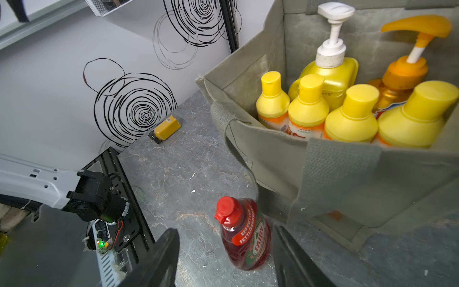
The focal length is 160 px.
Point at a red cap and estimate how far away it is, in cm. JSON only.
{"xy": [228, 205], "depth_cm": 17.4}
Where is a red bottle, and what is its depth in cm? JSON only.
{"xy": [246, 232], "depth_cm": 19.2}
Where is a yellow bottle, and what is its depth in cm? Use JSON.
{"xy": [412, 124], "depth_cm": 16.5}
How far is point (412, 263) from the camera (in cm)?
25.1
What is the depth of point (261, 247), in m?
0.260
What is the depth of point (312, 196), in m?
0.138
